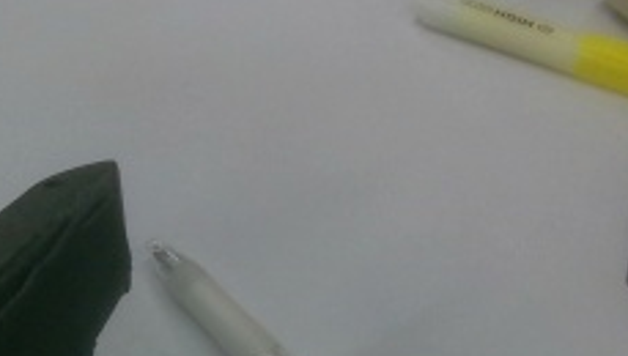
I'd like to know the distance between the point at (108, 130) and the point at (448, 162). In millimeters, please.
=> 133 millimetres.
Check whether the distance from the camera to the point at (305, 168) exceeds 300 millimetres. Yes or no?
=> No.
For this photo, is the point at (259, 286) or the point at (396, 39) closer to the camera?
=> The point at (259, 286).
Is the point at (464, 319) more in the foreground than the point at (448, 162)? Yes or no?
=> Yes.
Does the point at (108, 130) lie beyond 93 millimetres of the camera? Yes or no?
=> Yes.
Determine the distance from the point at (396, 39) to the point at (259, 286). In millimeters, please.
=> 154 millimetres.
